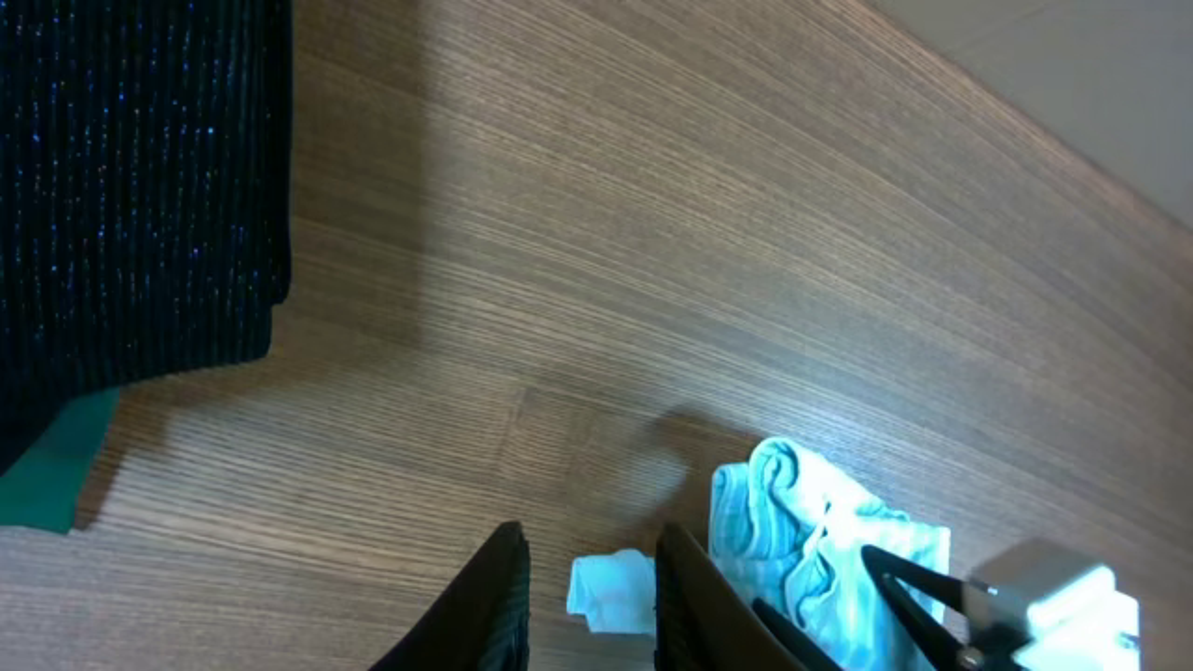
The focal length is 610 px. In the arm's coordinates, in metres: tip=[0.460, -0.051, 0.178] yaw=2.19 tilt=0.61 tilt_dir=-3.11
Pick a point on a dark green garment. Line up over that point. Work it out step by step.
Dark green garment: pixel (43, 481)
Going straight down, the gripper lands at: (441, 424)
Error right in the picture ~ -0.137 m
Error up in the picture ~ -0.015 m
Picture right, in the arm's axes = (cos(yaw), sin(yaw)) = (cos(2.19), sin(2.19)) = (-0.580, 0.814)
Picture up, in the arm's axes = (-sin(yaw), cos(yaw)) = (-0.814, -0.580)
Move = error right * picture right + error up * picture up = -0.137 * (-0.580, 0.814) + (-0.015) * (-0.814, -0.580) = (0.092, -0.103) m
New position = tip + move = (0.460, -0.051) + (0.092, -0.103) = (0.552, -0.154) m
Length of the move = sqrt(0.092**2 + (-0.103)**2) = 0.138 m
Lined up before the move (within 0.02 m)? 0.138 >= 0.02, so no
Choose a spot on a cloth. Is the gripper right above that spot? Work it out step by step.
Cloth: pixel (610, 593)
Going straight down, the gripper lands at: (441, 424)
Error right in the picture ~ 0.077 m
Error up in the picture ~ -0.080 m
Picture right, in the arm's axes = (cos(yaw), sin(yaw)) = (cos(2.19), sin(2.19)) = (-0.580, 0.814)
Picture up, in the arm's axes = (-sin(yaw), cos(yaw)) = (-0.814, -0.580)
Move = error right * picture right + error up * picture up = 0.077 * (-0.580, 0.814) + (-0.080) * (-0.814, -0.580) = (0.020, 0.109) m
New position = tip + move = (0.460, -0.051) + (0.020, 0.109) = (0.480, 0.058) m
Length of the move = sqrt(0.020**2 + 0.109**2) = 0.111 m
Lined up (within 0.02 m)? 0.111 >= 0.02, so no
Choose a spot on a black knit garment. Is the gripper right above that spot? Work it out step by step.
Black knit garment: pixel (146, 82)
Going straight down, the gripper lands at: (441, 424)
Error right in the picture ~ -0.078 m
Error up in the picture ~ 0.085 m
Picture right, in the arm's axes = (cos(yaw), sin(yaw)) = (cos(2.19), sin(2.19)) = (-0.580, 0.814)
Picture up, in the arm's axes = (-sin(yaw), cos(yaw)) = (-0.814, -0.580)
Move = error right * picture right + error up * picture up = -0.078 * (-0.580, 0.814) + 0.085 * (-0.814, -0.580) = (-0.024, -0.113) m
New position = tip + move = (0.460, -0.051) + (-0.024, -0.113) = (0.436, -0.164) m
Length of the move = sqrt((-0.024)**2 + (-0.113)**2) = 0.116 m
Lined up (within 0.02 m)? 0.116 >= 0.02, so no
